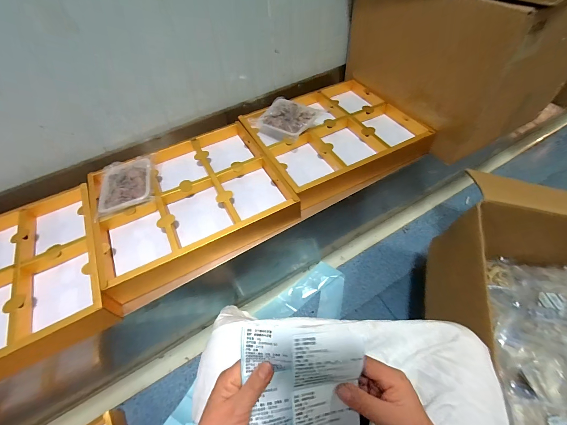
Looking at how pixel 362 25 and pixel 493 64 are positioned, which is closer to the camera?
pixel 493 64

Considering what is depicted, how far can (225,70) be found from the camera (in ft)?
2.757

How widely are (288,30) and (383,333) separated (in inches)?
33.09

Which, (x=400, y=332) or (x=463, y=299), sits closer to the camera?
(x=400, y=332)

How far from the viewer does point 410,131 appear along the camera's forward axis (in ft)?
2.663

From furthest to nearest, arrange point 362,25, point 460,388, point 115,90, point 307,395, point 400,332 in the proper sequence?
1. point 362,25
2. point 115,90
3. point 400,332
4. point 460,388
5. point 307,395

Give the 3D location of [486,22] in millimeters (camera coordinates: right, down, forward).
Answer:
(425, -397, 573)

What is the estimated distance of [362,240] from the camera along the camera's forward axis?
3.502 feet

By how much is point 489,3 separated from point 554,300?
696 millimetres

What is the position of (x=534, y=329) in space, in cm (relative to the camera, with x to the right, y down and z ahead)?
(61.7, 28.9, 67.4)

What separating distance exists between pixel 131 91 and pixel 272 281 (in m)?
0.713

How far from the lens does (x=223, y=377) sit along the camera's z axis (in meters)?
0.311

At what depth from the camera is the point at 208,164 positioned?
0.767 meters

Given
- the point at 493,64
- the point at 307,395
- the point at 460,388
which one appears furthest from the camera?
the point at 493,64

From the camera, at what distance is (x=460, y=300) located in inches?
24.28

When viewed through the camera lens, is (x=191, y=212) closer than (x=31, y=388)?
Yes

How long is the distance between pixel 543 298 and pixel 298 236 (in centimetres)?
66.3

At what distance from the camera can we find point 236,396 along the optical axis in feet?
0.949

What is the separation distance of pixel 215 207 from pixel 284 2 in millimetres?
599

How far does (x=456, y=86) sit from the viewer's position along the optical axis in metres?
0.683

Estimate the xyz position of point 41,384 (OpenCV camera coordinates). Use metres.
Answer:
(-0.688, 0.492, 0.781)

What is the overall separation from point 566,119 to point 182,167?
6.317ft

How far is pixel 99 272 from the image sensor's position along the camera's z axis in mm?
565
